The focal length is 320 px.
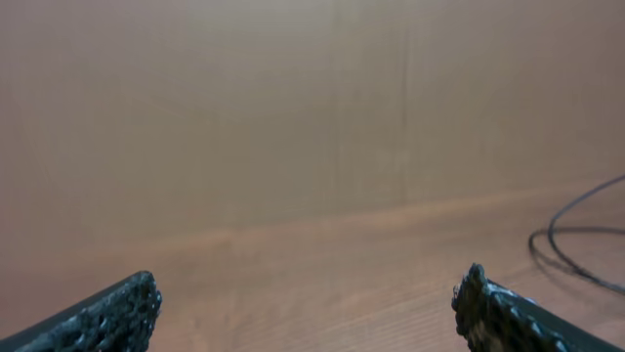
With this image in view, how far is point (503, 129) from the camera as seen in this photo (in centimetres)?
68.6

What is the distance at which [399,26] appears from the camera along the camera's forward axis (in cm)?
59.3

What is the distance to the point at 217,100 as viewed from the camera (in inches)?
22.52

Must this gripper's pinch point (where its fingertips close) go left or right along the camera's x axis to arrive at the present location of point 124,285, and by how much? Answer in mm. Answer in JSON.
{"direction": "left", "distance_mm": 48}

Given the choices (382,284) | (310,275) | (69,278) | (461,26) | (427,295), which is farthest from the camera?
(461,26)

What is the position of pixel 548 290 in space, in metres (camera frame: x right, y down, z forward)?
(0.302, 0.147, 0.403)

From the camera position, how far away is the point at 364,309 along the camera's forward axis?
397 millimetres

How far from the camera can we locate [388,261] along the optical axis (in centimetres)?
49.0

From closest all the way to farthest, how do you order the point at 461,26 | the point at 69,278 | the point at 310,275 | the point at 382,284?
the point at 382,284 → the point at 310,275 → the point at 69,278 → the point at 461,26

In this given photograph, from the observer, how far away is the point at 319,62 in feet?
1.919

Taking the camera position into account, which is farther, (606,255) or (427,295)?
(606,255)

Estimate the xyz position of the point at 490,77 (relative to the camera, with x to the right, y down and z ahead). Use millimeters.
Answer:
(366, -204, 650)

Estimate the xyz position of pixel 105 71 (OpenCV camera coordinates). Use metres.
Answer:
(-0.349, -0.176, 0.528)

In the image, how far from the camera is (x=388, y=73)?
614 mm

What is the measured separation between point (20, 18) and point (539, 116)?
0.978m

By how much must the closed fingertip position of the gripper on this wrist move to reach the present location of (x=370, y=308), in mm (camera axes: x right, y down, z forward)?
(73, 132, 303)

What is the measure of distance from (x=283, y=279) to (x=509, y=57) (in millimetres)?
621

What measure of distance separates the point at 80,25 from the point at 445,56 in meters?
0.647

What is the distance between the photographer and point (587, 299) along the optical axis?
1.258ft

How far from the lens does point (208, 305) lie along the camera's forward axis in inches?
16.75

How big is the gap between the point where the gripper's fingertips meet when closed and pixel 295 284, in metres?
0.382

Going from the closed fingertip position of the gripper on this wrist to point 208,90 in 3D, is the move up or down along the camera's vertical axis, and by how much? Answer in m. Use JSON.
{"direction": "up", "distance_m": 0.187}

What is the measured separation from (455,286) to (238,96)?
46.4 cm

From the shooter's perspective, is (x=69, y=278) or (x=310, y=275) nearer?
(x=310, y=275)

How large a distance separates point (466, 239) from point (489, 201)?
0.594ft

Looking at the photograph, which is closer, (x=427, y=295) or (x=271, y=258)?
(x=427, y=295)

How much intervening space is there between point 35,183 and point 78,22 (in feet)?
0.945
